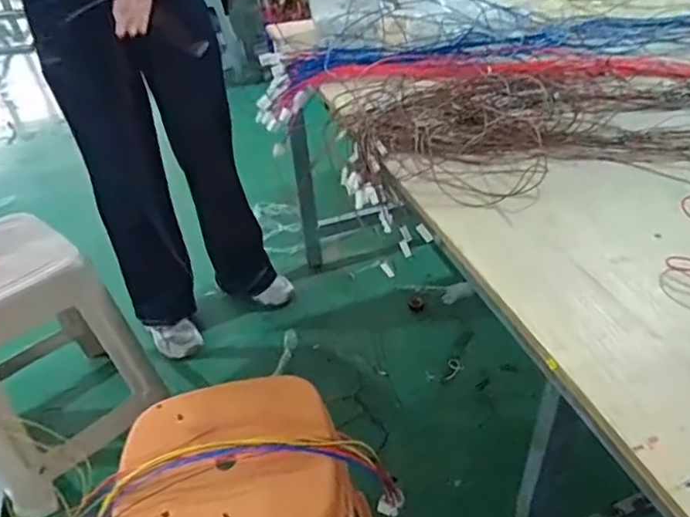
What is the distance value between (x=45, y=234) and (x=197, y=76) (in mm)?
450

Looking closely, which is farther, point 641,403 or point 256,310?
point 256,310

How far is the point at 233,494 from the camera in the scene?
28.71 inches

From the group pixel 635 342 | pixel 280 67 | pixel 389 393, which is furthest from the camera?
pixel 389 393

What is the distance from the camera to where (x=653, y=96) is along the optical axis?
982 mm

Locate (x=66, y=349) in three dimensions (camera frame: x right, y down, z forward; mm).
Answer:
(-666, 223, 1528)

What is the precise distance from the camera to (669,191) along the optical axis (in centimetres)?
76.7

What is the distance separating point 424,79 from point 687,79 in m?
0.473

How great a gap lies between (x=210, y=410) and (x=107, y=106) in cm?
74.4

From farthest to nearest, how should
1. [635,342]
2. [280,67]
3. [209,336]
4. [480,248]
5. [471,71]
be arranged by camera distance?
1. [209,336]
2. [280,67]
3. [471,71]
4. [480,248]
5. [635,342]

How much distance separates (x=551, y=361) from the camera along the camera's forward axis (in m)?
0.540

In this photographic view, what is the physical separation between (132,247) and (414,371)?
2.403 ft

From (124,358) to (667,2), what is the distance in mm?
1533

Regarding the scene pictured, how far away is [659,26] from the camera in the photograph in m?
1.295

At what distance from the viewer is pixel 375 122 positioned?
0.915 m

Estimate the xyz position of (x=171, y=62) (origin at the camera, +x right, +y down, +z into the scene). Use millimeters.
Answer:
(-351, -406, 1292)

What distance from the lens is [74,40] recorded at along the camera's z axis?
3.886 feet

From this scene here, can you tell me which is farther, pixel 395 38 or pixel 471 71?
pixel 395 38

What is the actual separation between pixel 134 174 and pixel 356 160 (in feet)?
2.286

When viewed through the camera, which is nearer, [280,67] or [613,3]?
[280,67]

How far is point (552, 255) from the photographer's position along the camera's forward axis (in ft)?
2.199

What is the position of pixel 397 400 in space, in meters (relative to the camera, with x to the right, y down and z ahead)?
(0.129, 0.337, 1.387)

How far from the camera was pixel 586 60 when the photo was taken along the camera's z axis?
1.081 metres
